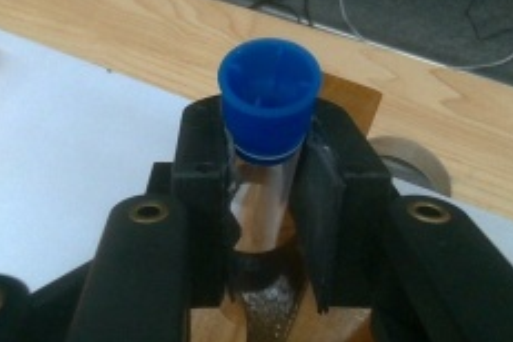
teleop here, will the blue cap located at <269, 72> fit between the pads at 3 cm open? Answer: Yes.
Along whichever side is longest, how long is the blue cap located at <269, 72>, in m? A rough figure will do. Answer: Around 0.02 m long.
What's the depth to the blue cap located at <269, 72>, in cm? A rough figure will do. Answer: About 7 cm from the camera.
